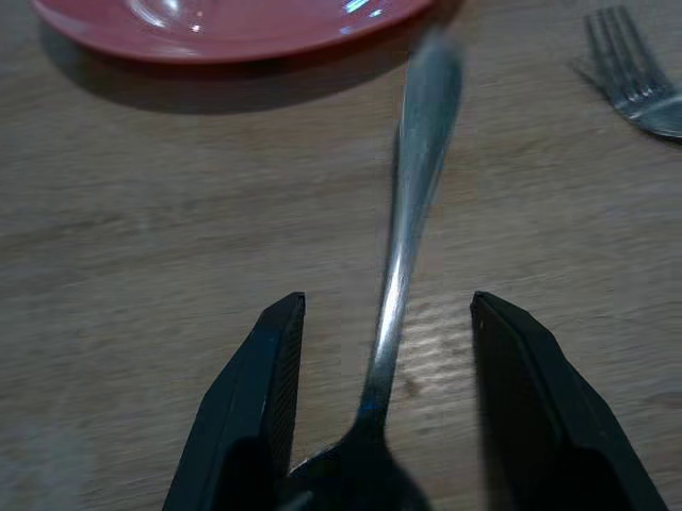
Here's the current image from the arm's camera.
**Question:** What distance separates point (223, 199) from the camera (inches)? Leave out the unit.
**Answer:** 5.3

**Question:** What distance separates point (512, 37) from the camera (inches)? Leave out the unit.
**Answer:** 6.7

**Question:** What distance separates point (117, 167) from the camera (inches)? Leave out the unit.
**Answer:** 5.8

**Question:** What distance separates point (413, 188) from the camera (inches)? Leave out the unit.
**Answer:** 4.8

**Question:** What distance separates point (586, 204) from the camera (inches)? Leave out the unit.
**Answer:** 4.9

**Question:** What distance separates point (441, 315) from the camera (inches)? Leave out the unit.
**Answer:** 4.3

